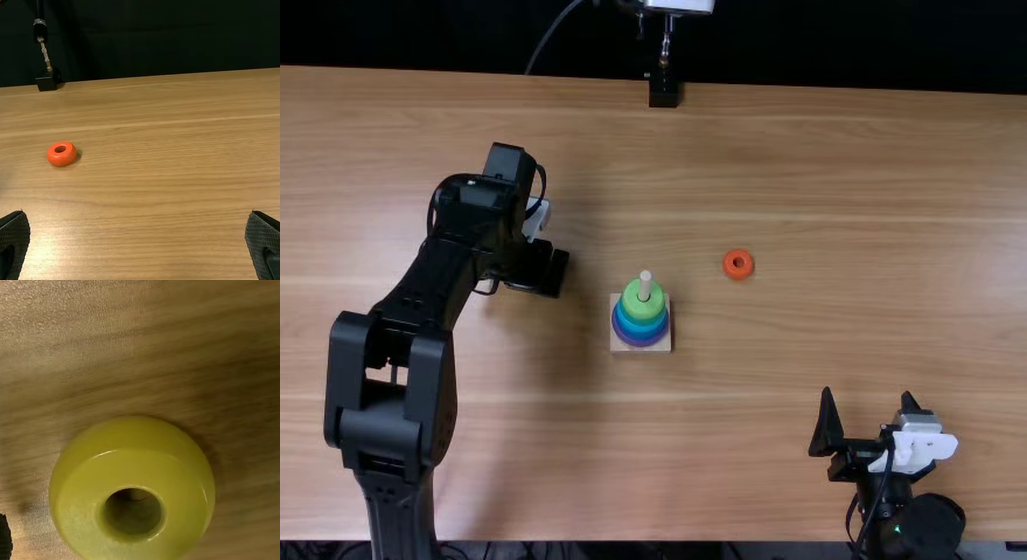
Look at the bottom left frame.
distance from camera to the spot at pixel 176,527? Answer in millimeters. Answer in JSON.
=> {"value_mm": 83}
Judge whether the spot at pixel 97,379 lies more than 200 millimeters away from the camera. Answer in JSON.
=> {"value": false}
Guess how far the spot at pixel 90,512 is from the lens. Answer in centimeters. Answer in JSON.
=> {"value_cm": 8}
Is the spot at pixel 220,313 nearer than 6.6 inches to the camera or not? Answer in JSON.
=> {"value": true}
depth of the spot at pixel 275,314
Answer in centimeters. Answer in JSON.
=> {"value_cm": 8}
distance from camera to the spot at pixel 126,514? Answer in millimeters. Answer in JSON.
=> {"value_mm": 92}
